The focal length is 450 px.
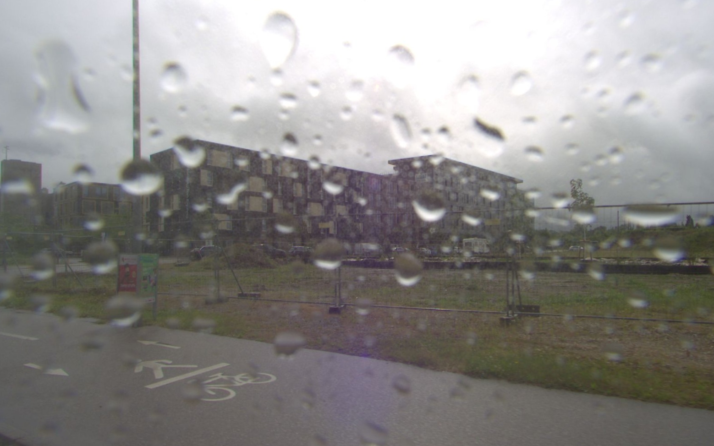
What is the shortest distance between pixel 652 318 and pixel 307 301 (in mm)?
7382

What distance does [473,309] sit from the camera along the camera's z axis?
10.0 metres

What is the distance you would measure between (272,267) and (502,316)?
2421cm

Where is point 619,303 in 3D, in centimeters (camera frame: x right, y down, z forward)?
(617, 183, 1043)

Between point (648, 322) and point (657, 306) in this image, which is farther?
point (657, 306)

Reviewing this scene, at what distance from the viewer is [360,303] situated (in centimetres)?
1107

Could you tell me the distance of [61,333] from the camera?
7.30m

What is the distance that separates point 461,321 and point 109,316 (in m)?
6.87

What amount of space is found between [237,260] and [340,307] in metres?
23.2

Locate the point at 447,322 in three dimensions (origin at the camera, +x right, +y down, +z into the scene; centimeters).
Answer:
(167, 178, 829)

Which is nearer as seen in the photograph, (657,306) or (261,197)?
(657,306)

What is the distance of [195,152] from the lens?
65859 mm

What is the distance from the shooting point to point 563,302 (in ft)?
37.8

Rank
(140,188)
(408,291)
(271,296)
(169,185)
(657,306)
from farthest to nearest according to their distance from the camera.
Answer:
(169,185)
(408,291)
(271,296)
(657,306)
(140,188)

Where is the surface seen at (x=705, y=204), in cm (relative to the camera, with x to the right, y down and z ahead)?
(534, -26, 684)

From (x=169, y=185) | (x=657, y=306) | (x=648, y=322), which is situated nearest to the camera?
(x=648, y=322)

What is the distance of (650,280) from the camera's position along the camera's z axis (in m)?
20.0

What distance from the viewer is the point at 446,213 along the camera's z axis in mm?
8465

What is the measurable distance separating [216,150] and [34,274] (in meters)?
48.8

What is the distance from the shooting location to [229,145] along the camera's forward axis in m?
68.7

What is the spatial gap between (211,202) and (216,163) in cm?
566

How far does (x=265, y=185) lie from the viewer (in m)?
73.6

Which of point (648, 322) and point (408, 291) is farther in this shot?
point (408, 291)
